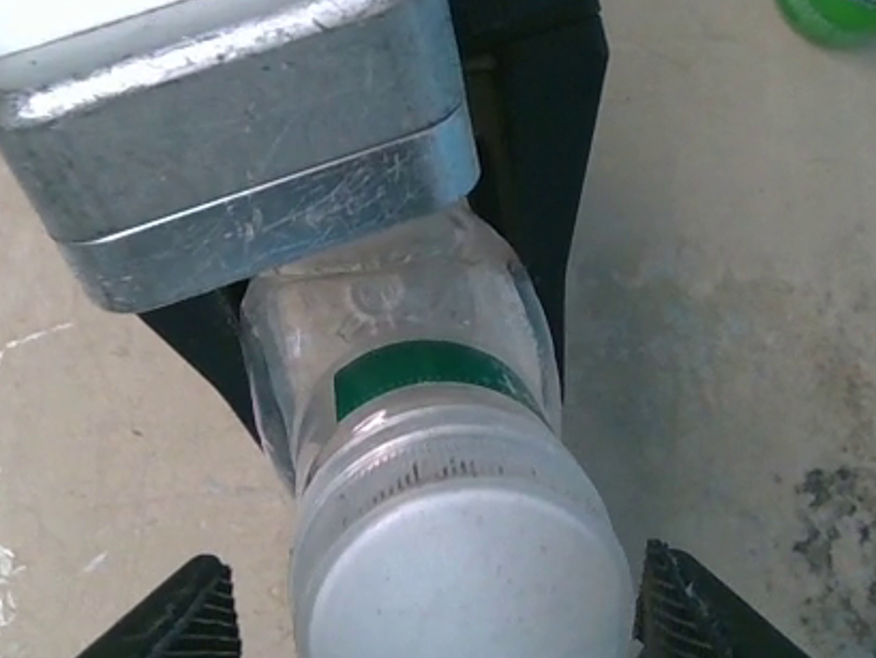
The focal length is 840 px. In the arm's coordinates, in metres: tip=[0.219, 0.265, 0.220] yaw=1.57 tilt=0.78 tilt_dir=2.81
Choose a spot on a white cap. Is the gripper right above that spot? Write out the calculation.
White cap: pixel (467, 605)
Spot straight below the gripper: (437, 596)
Offset right in the picture ≈ 0.002 m
Offset up in the picture ≈ -0.001 m
Picture right, in the arm's axes = (cos(yaw), sin(yaw)) = (cos(1.57), sin(1.57)) = (0.001, 1.000)
Picture up, in the arm's axes = (-sin(yaw), cos(yaw)) = (-1.000, 0.001)
Move = offset right × picture right + offset up × picture up = 0.002 × (0.001, 1.000) + (-0.001) × (-1.000, 0.001) = (0.001, 0.002) m
Goal = tip + move = (0.219, 0.265) + (0.001, 0.002) = (0.220, 0.267) m
Length of the move = √(0.001² + 0.002²) = 0.002 m
Lined up (within 0.02 m)? 0.002 < 0.02, so yes
